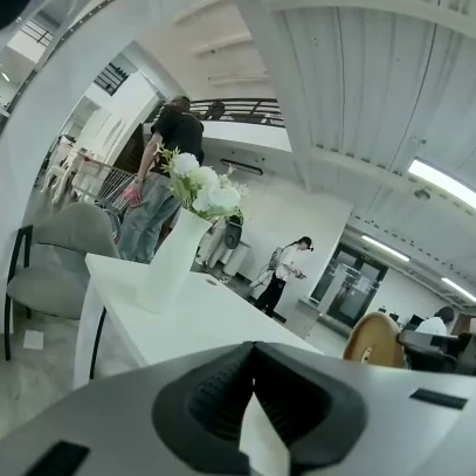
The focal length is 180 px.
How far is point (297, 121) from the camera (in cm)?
185.8
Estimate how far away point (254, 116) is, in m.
3.10
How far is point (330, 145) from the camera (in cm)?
217.2
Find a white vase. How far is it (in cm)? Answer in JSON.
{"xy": [170, 267], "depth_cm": 35.5}
